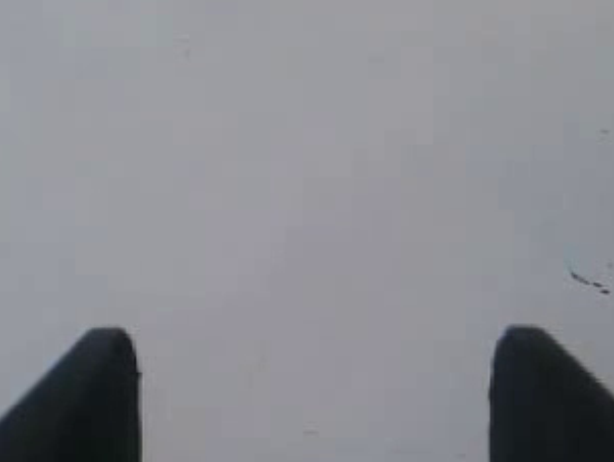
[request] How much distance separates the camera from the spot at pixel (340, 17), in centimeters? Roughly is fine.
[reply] 48cm.
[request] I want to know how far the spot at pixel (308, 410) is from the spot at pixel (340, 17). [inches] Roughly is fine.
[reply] 9in.
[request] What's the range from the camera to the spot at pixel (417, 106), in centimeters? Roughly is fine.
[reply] 40cm.
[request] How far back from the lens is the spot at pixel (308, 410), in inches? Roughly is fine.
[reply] 12in.
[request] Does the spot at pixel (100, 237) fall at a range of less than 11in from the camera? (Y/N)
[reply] N.
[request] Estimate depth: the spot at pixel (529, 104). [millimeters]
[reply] 388mm.
